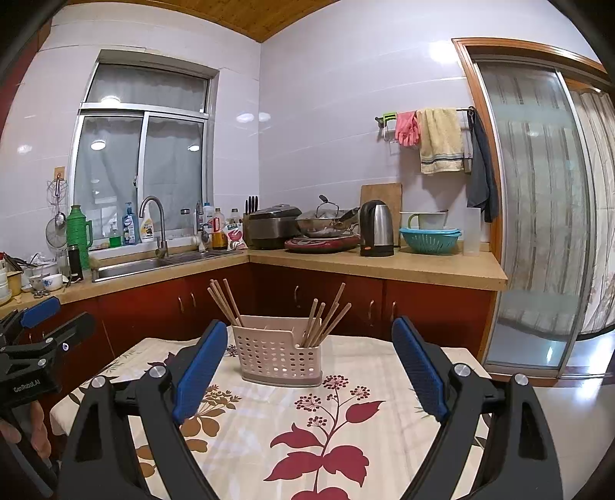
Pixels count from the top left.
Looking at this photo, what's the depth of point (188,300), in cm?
93.3 cm
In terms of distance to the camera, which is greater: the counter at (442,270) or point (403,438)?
the counter at (442,270)
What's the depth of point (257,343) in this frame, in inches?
17.9 in
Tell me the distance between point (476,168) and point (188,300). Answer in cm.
144.5 cm
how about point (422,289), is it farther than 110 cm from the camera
no
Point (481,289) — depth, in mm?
549 mm
